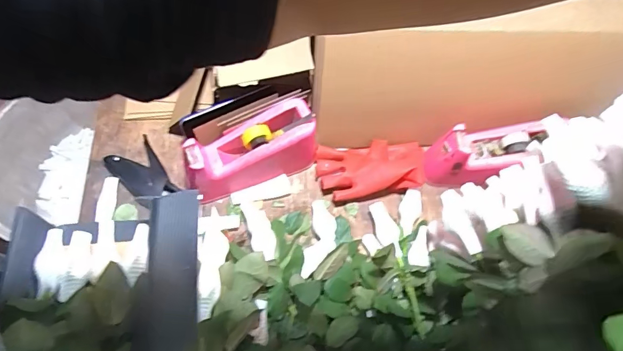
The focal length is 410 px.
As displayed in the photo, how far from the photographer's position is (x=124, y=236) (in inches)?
18.84

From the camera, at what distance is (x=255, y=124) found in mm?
594

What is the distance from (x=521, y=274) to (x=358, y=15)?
0.352 m

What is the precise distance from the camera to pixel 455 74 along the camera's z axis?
584 mm

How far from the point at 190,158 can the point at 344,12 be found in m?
0.442

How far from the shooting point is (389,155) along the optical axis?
2.183 feet

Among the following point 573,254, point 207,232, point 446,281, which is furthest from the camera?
point 207,232

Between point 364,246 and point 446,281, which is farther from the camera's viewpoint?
point 364,246

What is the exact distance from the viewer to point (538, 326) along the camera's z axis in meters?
0.398

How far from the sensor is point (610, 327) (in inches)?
10.84

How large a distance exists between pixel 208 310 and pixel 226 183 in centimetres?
19.9

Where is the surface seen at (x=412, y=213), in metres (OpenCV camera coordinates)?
(0.153, 0.057, 0.645)

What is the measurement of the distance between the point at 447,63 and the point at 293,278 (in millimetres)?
352

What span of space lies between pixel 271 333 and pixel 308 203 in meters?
0.197

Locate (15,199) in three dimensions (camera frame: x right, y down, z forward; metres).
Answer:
(-0.932, 0.074, 1.273)

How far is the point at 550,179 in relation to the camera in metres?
0.388

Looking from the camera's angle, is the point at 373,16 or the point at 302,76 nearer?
the point at 373,16

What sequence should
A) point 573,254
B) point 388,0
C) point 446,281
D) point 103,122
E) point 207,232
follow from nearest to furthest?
point 388,0, point 573,254, point 446,281, point 207,232, point 103,122

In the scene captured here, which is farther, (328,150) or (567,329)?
(328,150)

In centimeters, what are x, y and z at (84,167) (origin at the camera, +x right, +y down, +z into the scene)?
(-76.6, -2.8, 136.2)

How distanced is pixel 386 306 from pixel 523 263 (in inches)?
7.03

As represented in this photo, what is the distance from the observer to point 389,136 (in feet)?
2.190

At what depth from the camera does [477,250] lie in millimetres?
472
